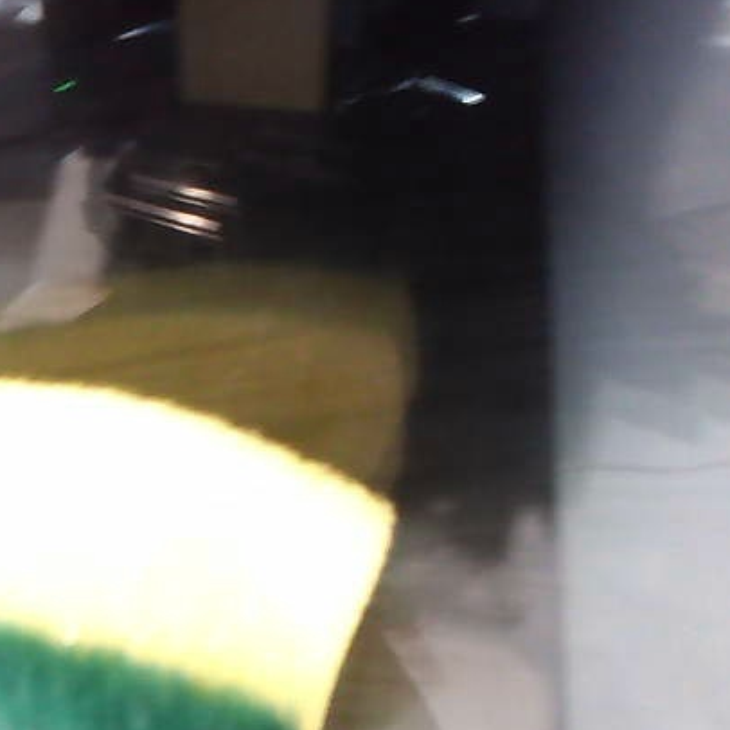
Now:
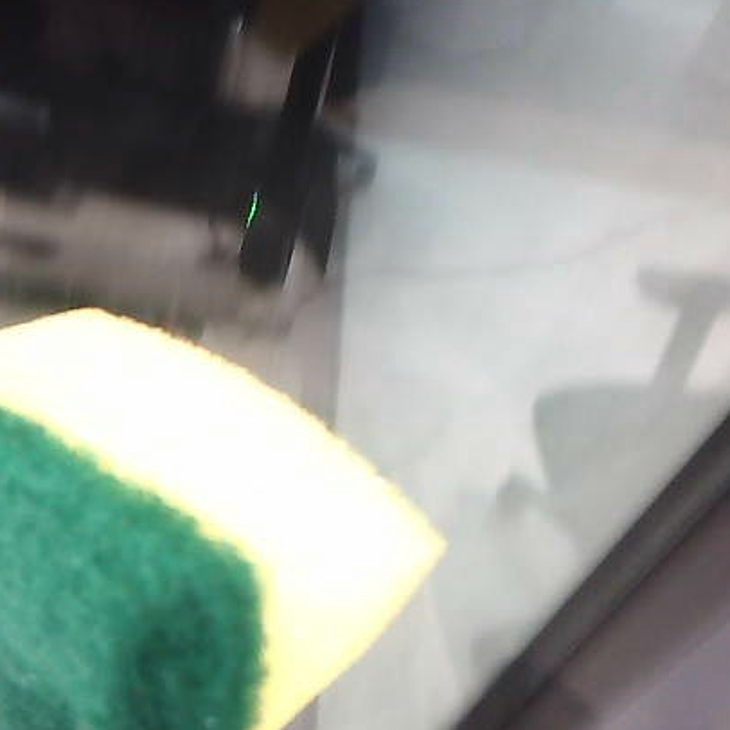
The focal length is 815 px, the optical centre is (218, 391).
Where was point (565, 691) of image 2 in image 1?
out of view
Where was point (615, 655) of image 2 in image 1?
out of view
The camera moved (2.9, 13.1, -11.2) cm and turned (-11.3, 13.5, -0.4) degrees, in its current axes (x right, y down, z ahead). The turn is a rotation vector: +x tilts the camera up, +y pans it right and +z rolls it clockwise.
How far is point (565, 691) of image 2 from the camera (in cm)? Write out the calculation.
In image 1: out of view, so can't triangulate
Depth by eye ≈ 40.2 cm
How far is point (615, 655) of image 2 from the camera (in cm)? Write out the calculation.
In image 1: out of view, so can't triangulate
Depth by eye ≈ 36.2 cm
